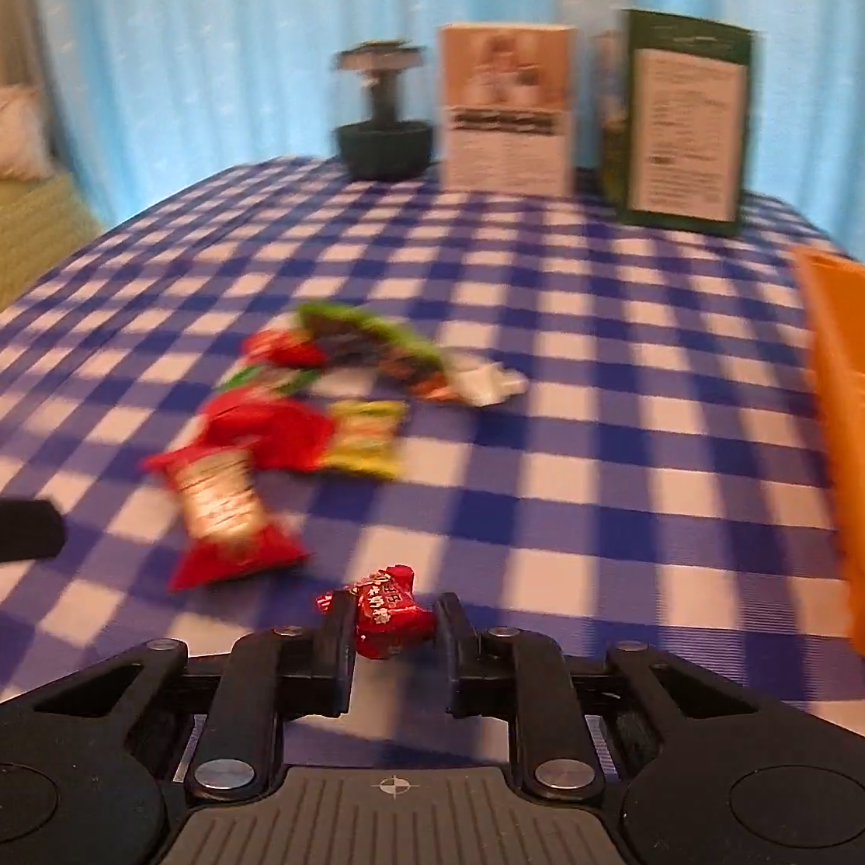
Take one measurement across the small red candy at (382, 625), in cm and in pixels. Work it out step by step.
Real span ≈ 2.0 cm
Endpoints: (361, 578), (395, 653)
Span in pixels = √((395 - 361)² + (653 - 578)²) = 82 px
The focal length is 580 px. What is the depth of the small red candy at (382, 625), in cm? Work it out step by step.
Depth = focal length · real span / span in pixels = 580 · 2.0 / 82 = 14.1 cm
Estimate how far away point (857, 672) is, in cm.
14.6
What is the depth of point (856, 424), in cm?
15.0
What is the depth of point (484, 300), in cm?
35.5
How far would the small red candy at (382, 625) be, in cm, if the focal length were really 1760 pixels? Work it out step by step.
Depth = focal length · real span / span in pixels = 1760 · 2.0 / 82 = 42.9 cm
